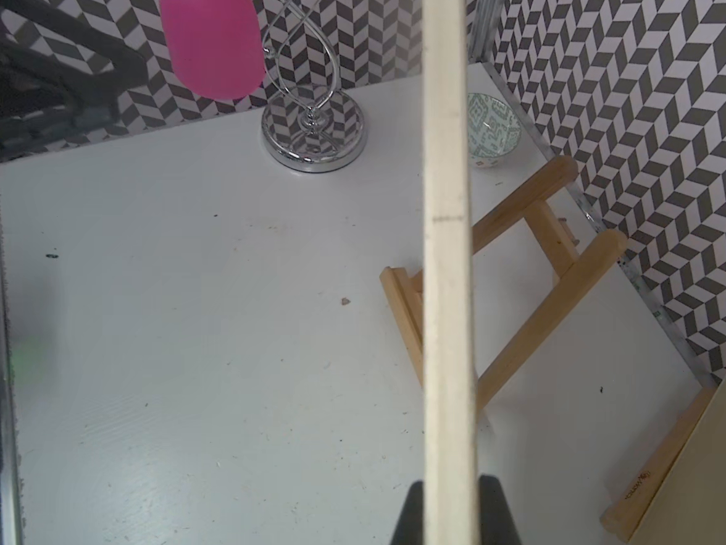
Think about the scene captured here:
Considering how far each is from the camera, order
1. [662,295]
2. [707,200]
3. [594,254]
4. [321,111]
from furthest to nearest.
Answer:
[321,111] → [662,295] → [707,200] → [594,254]

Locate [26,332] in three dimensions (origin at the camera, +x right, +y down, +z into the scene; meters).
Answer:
(-0.346, 0.057, 0.486)

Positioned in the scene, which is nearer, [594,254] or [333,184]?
[594,254]

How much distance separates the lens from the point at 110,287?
513 millimetres

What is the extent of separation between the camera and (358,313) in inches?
20.13

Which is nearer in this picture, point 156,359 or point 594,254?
point 594,254

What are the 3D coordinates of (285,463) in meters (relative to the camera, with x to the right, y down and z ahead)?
(-0.074, 0.179, 0.435)

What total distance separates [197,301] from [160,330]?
0.151 ft

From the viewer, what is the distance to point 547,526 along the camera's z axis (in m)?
0.42

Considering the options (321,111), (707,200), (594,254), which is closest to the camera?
(594,254)

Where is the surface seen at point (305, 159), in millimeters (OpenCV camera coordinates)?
(-75, -147, 589)

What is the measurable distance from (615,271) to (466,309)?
0.60 metres

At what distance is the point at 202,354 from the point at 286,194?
22.1cm

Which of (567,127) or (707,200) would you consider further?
(567,127)

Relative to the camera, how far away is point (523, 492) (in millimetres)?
431

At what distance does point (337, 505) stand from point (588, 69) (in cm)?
57.9

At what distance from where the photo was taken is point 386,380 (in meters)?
0.48

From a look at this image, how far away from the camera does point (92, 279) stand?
516mm

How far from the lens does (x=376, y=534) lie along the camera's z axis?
3.45 inches

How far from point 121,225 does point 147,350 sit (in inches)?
6.34

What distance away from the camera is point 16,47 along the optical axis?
17.1cm

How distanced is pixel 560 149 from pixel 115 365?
25.25 inches

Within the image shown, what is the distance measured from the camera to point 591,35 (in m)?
0.49
